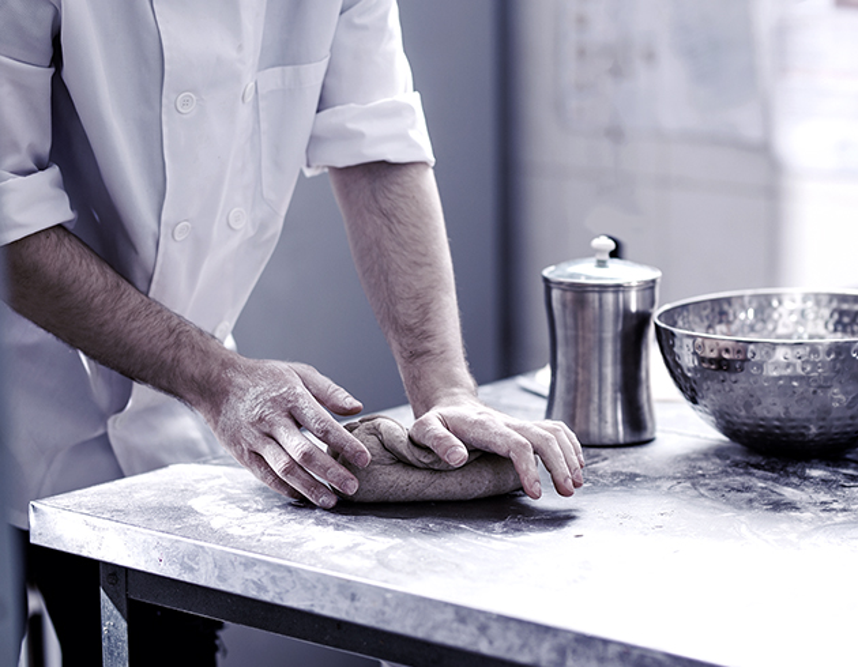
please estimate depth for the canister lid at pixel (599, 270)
~5.3ft
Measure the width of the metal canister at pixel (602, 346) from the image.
~0.3ft
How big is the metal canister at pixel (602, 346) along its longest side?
~0.7ft
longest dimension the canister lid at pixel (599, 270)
~0.4ft
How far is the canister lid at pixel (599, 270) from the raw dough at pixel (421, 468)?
~1.1ft
